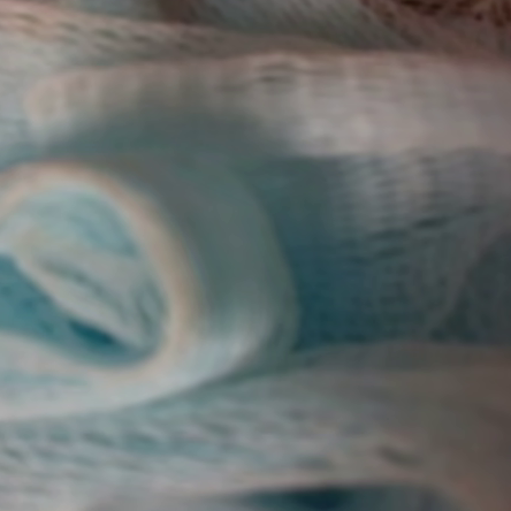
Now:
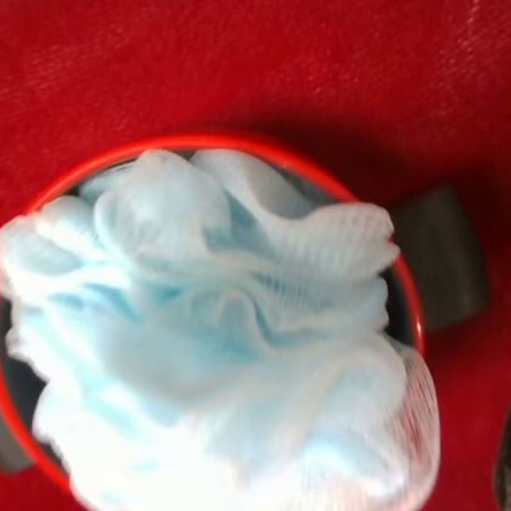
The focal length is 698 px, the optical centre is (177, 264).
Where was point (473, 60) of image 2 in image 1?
out of view
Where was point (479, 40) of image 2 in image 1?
out of view
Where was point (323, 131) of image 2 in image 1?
out of view
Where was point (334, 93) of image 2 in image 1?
out of view
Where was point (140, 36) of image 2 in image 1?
out of view
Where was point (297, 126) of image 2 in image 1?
out of view
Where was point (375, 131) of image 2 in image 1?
out of view
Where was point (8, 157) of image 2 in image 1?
out of view
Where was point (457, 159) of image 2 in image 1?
out of view
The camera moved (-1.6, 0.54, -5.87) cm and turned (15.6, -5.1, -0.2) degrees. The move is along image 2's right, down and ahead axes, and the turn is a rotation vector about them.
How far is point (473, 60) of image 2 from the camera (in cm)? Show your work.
Same point in image 1: out of view, so can't triangulate
Estimated depth ≈ 25.6 cm
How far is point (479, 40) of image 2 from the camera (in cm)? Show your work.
Same point in image 1: out of view, so can't triangulate
Estimated depth ≈ 25.3 cm
